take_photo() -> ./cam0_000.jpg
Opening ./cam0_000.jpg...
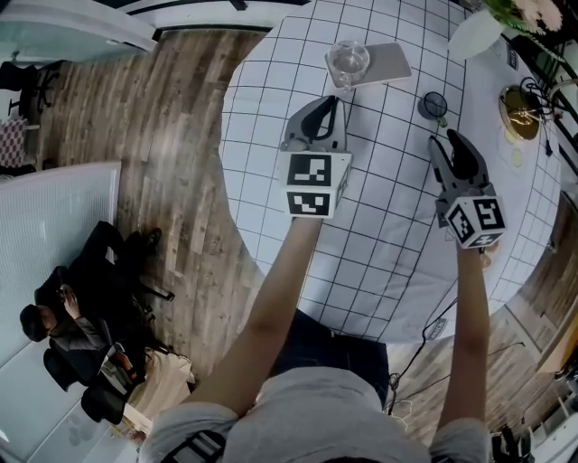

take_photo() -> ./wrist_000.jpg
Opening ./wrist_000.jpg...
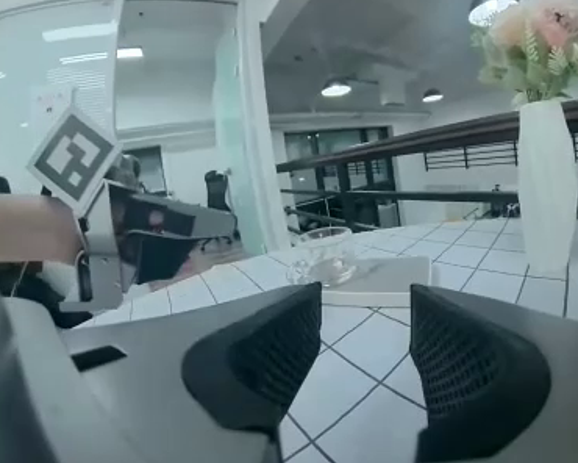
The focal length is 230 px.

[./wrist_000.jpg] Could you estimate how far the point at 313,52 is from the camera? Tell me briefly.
About 3.48 metres.

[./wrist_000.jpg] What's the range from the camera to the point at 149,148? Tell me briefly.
Depth: 4.17 metres.

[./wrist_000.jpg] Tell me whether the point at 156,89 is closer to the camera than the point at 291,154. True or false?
true

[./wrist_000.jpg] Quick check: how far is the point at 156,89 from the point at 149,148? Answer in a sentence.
My estimate is 1.05 metres.

